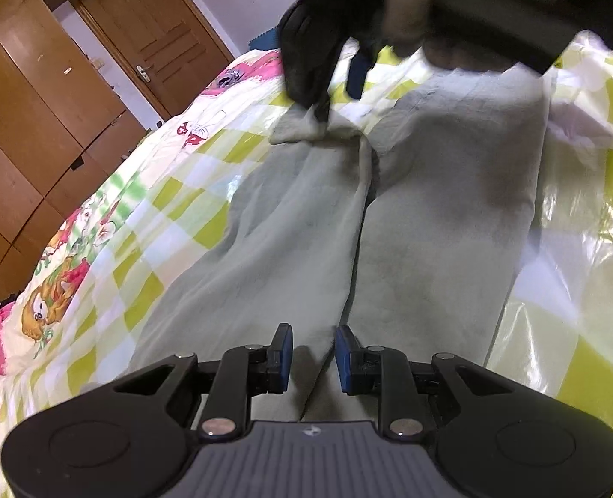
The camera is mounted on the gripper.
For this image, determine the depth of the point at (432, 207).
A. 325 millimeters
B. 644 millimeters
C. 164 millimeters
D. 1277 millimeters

C.

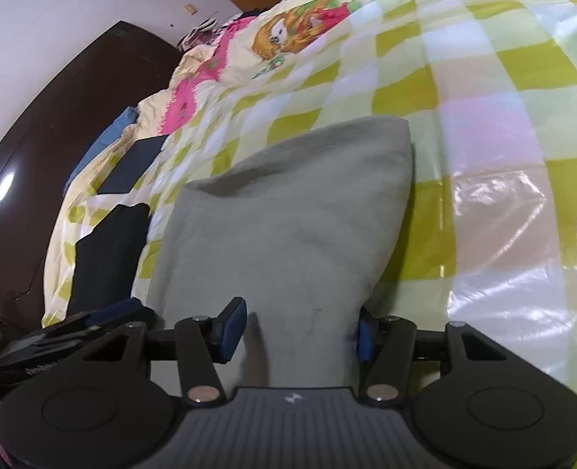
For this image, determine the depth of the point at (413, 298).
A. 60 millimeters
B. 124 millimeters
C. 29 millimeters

B.

